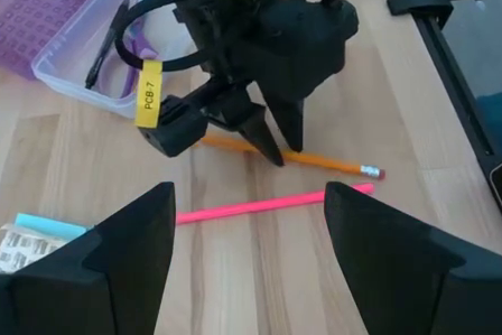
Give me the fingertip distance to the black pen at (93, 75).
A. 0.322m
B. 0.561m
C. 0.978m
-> A
